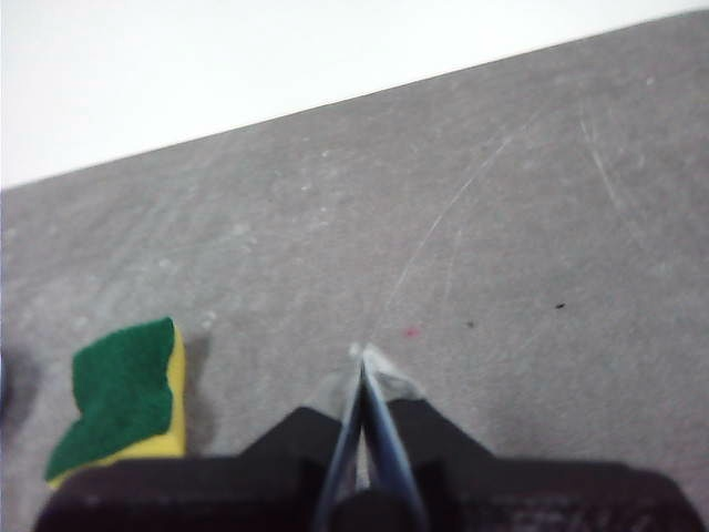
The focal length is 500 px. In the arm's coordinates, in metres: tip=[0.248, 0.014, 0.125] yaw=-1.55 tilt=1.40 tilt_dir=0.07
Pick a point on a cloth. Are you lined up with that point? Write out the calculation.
Cloth: at (120, 401)
Where the gripper would land if it went straight down: below the picture
Gap right in the picture: about -0.159 m
Gap up in the picture: about 0.098 m
Picture right, in the arm's axes = (cos(yaw), sin(yaw)) = (cos(-1.55), sin(-1.55)) = (0.021, -1.000)
Picture up, in the arm's axes = (-sin(yaw), cos(yaw)) = (1.000, 0.021)
Move = gap right * picture right + gap up * picture up = -0.159 * (0.021, -1.000) + 0.098 * (1.000, 0.021) = (0.095, 0.161) m
New position = tip + move = (0.248, 0.014) + (0.095, 0.161) = (0.343, 0.175) m
Distance to move = sqrt(0.095^2 + 0.161^2) = 0.187 m
Lined up (within 0.02 m)? 0.187 >= 0.02, so no
